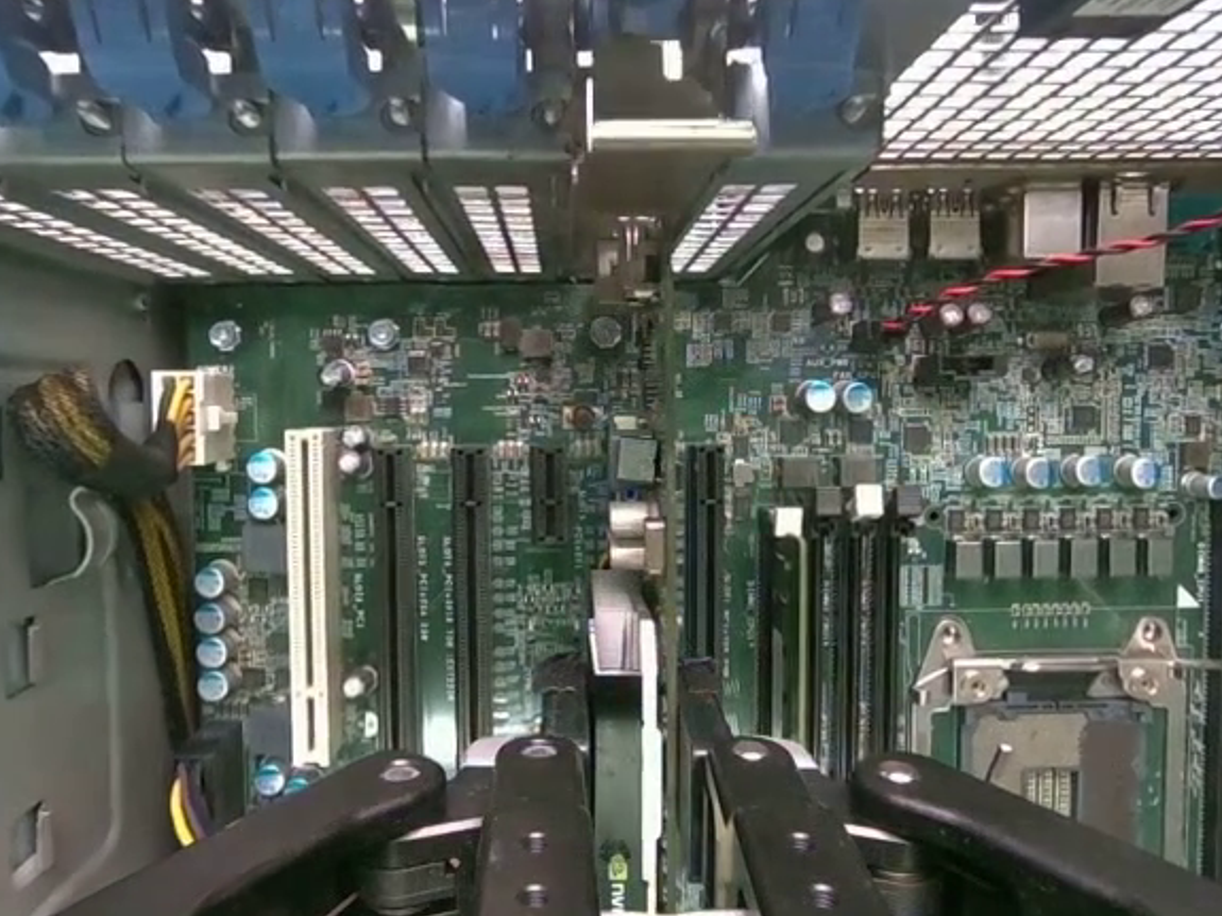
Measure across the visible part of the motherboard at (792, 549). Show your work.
Real size ≈ 27.1 cm
Opposite edges: (199, 594), (1214, 517)
Size in pixels = √((1214 − 199)² + (594 − 517)²) = 1018 px
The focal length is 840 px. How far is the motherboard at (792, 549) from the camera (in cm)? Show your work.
Depth = focal length × real size ÷ size in pixels = 840 × 27.1 ÷ 1018 = 22.4 cm
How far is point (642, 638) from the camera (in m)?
0.137
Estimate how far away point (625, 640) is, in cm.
13.9
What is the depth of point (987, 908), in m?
0.090
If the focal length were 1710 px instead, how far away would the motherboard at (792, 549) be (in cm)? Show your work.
Depth = focal length × real size ÷ size in pixels = 1710 × 27.1 ÷ 1018 = 45.5 cm
